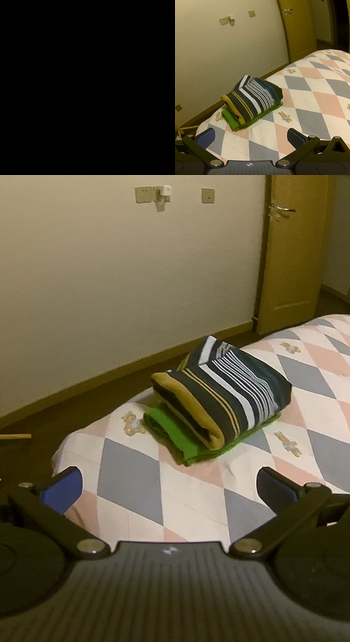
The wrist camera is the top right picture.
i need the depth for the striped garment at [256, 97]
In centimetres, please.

Looks like 51.5 centimetres.

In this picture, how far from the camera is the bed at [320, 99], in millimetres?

Close to 509 millimetres.

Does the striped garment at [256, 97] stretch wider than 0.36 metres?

no

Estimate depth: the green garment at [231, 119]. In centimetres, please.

Roughly 54.4 centimetres.

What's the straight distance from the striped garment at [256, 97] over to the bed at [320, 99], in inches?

approx 13.1 inches

